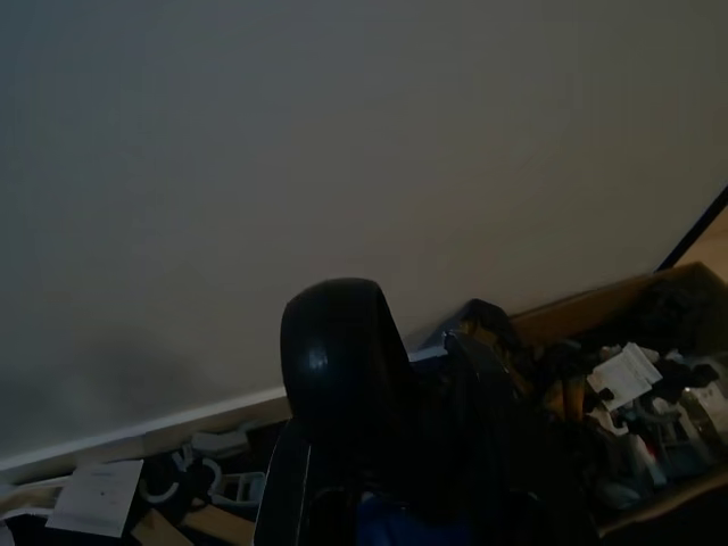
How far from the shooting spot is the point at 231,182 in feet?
1.239

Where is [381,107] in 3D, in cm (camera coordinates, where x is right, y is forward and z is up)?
(1.4, 36.2, 12.7)

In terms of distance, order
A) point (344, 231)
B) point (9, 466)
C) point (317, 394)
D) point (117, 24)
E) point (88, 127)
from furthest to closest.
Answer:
point (9, 466)
point (344, 231)
point (88, 127)
point (117, 24)
point (317, 394)

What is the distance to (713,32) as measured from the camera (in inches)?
15.57

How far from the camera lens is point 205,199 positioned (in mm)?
383

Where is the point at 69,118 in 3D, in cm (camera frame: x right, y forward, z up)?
(-19.5, 30.1, 9.9)

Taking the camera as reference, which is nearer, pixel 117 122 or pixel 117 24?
pixel 117 24

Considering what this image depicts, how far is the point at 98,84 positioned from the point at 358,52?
0.565 ft

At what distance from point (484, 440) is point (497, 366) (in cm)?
1.6

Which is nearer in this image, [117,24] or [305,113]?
[117,24]

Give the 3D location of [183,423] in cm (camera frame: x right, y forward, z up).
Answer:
(-25.9, 65.3, -22.3)

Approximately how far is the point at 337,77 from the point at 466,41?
0.100m

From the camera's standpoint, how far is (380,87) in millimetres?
348

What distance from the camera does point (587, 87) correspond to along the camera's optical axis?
403 millimetres

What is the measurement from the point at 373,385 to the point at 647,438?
2.455 feet

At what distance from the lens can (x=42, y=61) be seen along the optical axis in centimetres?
27.1

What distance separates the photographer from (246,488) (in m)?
0.659

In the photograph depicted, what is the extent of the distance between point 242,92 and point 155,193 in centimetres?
11.2

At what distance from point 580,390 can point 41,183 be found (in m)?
0.603

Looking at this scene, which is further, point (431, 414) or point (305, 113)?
point (305, 113)

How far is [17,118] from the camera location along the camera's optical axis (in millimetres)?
292

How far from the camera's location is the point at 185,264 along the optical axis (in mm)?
433

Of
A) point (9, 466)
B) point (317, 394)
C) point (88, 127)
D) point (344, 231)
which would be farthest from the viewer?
point (9, 466)
